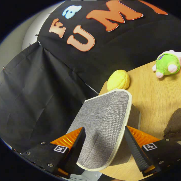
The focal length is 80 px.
1. Where along the depth axis is the green plush toy located at (167, 64), counting from the camera?
21 centimeters
2. Where along the depth axis is the grey fabric storage box located at (135, 117), counting from the camera?
24 centimeters
3. Where along the depth axis is the yellow round toy located at (118, 79), counting from the camera?
46 centimeters
4. Where along the depth axis is the wooden table located at (154, 95), counting from the camera?
28 centimeters
